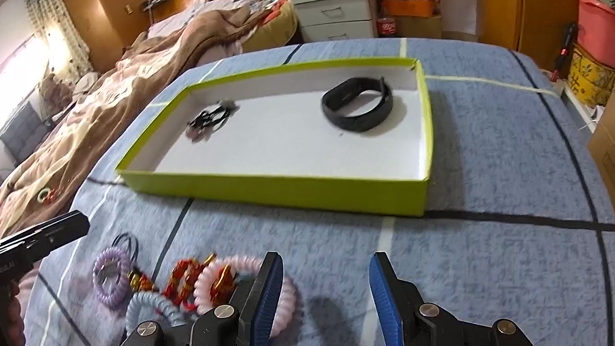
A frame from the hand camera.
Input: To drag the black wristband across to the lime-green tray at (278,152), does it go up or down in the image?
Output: Down
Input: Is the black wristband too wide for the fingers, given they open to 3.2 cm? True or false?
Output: True
